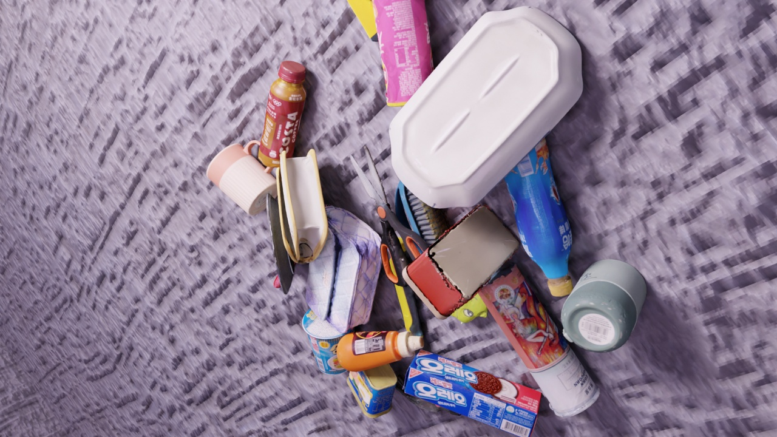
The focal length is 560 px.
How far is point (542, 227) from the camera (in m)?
0.686
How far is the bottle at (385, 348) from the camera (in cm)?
92.5
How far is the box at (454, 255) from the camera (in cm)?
73.9
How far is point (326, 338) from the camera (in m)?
0.975
